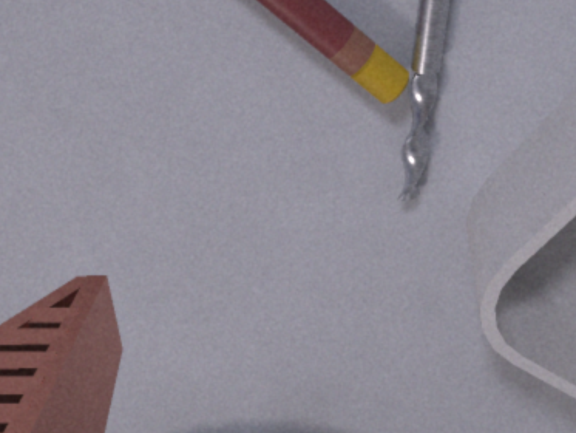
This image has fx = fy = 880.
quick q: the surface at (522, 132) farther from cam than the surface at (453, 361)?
No.
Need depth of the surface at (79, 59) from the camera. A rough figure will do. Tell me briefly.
10 inches.
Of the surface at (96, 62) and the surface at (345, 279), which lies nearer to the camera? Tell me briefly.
The surface at (96, 62), I think.
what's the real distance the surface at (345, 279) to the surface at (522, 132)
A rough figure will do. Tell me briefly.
3 inches or so.
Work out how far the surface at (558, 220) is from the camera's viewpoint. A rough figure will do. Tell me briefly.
Roughly 8 inches.
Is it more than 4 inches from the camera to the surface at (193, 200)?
Yes.
